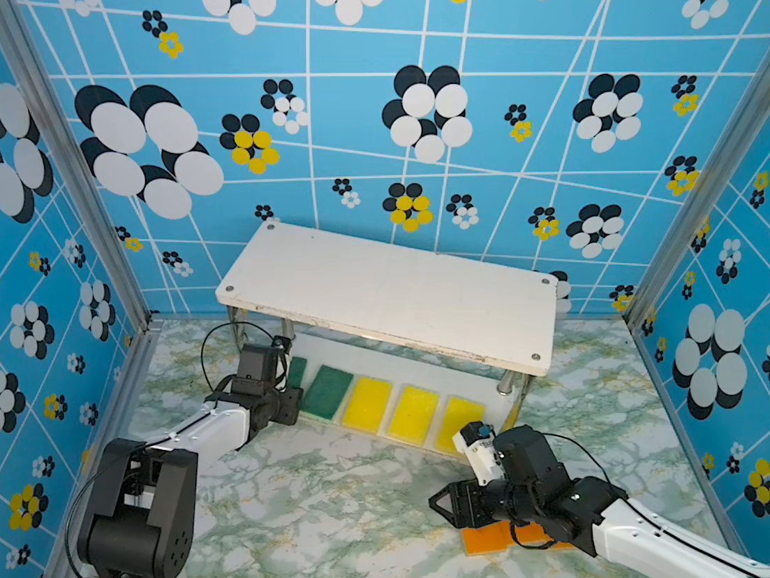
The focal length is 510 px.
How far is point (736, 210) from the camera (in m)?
0.94
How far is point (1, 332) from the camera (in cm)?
79.9
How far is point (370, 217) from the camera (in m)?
1.07
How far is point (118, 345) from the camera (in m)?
1.18
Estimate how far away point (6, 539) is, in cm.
79.8
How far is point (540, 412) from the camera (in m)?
1.06
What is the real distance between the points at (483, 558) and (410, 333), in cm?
42.5
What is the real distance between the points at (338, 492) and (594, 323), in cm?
73.6
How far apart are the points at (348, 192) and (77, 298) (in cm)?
57.7
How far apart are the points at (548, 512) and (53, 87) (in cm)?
100.8
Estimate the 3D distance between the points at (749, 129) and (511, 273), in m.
0.50
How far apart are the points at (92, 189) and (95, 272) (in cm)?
17.1
